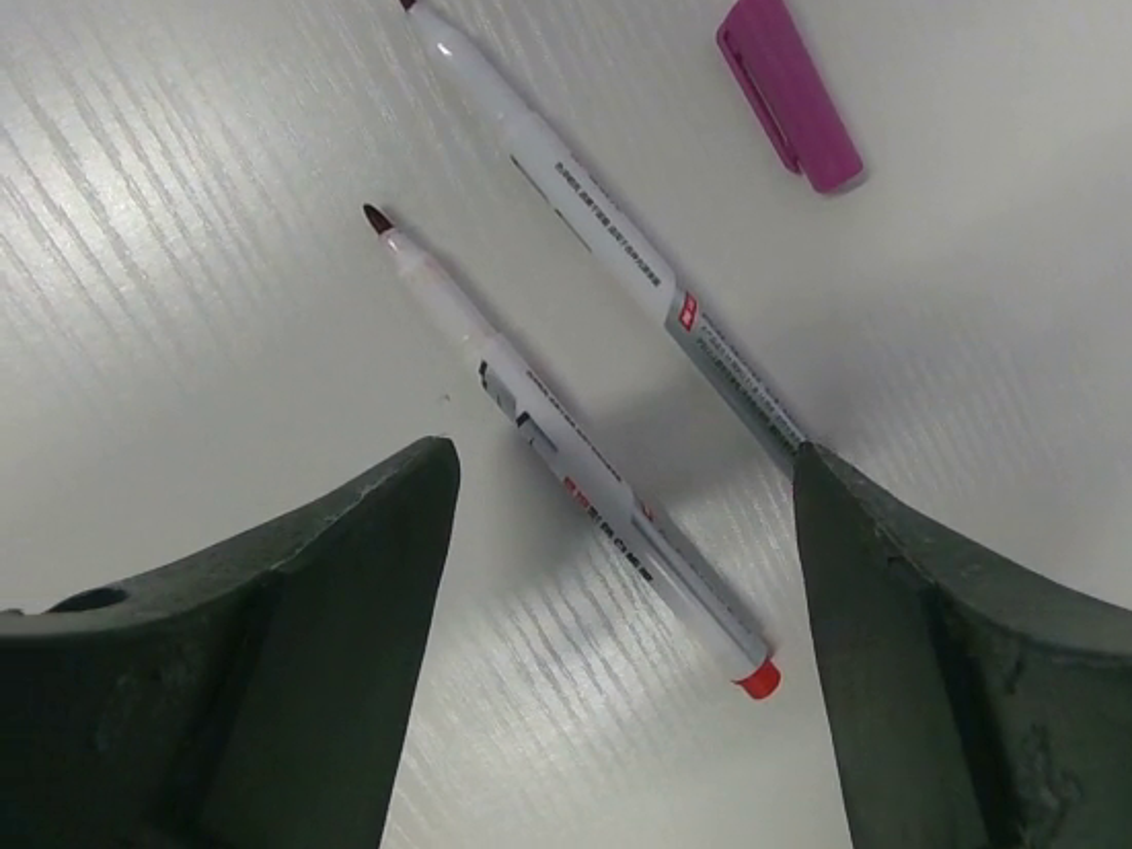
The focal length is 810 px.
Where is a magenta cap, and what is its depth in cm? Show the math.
Pixel: (789, 85)
Edges: (752, 110), (820, 76)
Size in the image = √((820 − 752)² + (110 − 76)²) = 76 px
Actual size ≈ 1.5 cm
Depth = focal length × actual size / size in the image = 810 × 1.5 / 76 = 16.0 cm
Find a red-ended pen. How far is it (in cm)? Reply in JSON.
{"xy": [566, 461], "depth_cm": 17.1}
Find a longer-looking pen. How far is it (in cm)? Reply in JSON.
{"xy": [596, 214], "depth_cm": 16.0}
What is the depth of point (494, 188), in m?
0.163
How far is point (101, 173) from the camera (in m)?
0.156
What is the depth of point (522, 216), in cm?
16.4
